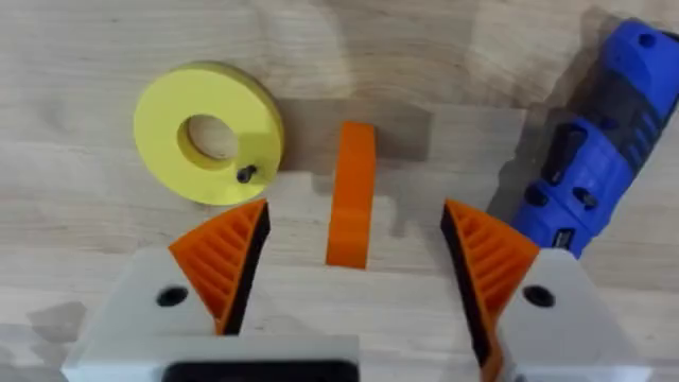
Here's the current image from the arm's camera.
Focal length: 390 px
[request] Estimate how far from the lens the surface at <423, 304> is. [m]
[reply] 0.317
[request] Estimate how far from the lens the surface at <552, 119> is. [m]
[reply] 0.235
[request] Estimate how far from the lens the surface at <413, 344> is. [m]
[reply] 0.342
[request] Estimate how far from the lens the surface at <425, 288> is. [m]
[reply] 0.308
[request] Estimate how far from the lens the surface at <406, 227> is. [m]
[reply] 0.279
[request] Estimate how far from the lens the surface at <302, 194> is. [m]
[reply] 0.268
